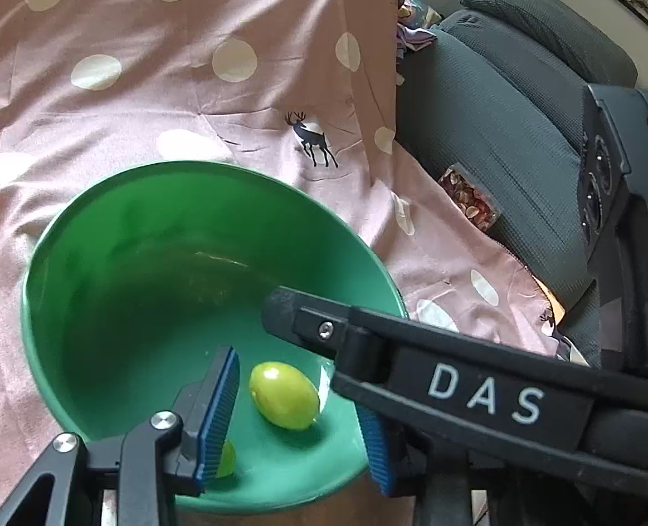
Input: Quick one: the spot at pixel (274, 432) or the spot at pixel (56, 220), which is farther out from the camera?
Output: the spot at pixel (274, 432)
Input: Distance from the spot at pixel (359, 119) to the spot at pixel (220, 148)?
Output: 265 millimetres
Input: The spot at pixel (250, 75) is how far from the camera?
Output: 427 millimetres
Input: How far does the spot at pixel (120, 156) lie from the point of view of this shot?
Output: 275 millimetres
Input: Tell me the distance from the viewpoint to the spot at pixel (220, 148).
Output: 352 millimetres
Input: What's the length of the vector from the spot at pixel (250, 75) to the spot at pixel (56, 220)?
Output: 390 millimetres
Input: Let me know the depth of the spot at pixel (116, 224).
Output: 182 millimetres
